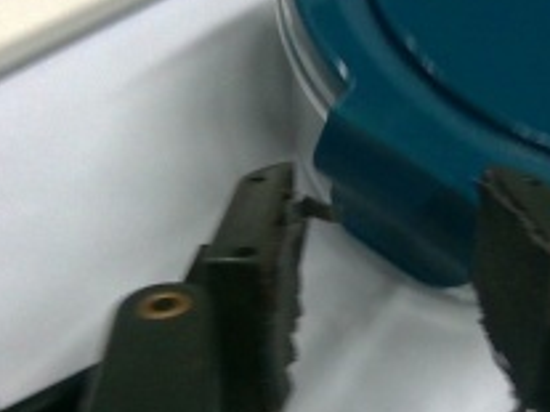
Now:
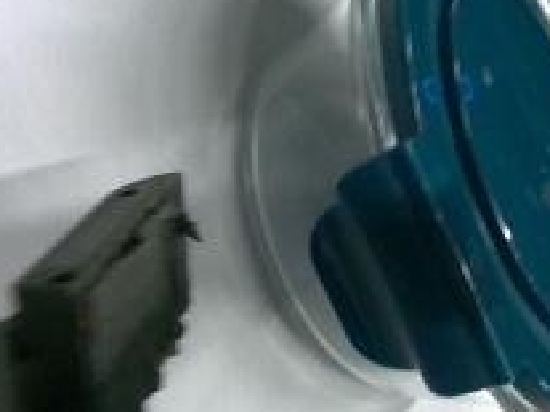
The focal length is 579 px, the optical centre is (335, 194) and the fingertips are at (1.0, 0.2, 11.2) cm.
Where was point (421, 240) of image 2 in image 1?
[389, 175]
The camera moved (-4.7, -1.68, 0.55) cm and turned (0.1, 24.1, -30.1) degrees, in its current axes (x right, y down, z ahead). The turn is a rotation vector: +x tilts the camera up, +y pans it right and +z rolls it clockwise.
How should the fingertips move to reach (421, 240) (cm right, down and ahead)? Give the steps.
Match in image 1: (389, 175)
Lens distortion: small
With the camera's turn undone = (389, 175) rotated by (-0.1, -24.1, 30.1) degrees = (152, 141)
Disparity in x = 152 - 421 = -269 px
Pixels from centre = 152 - 335 = -183 px
Depth = (focal length * move right - pixels from centre * move ahead) / disparity = (579 * (-4.7) - (-183) * 0.55) / (-269) = (-2721.3 - (-100.65)) / (-269) = -2620.65 / (-269) = 9.7 cm
Right of the camera = (x - centre x) * depth / focal length = (421 - 335) * 9.7 / 579 = 1.4 cm
Down from the camera = (y - centre y) * depth / focal length = (240 - 194) * 9.7 / 579 = 0.8 cm
Offset = (right, down, depth) - fingertips = (1.4, 0.8, 9.7) - (1.0, 0.2, 11.2) = (0.4, 0.6, -1.5) cm
Between the fingers? yes
